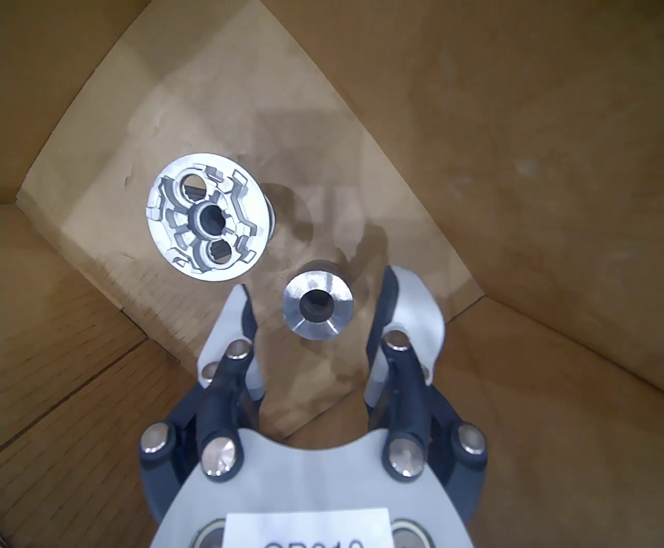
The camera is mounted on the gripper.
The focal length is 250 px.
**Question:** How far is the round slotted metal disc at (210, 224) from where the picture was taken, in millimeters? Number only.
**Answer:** 125

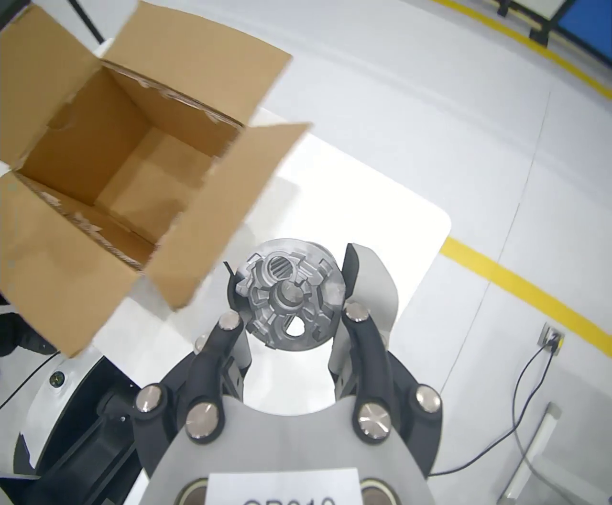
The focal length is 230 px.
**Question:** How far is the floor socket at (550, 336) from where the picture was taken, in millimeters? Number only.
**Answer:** 933

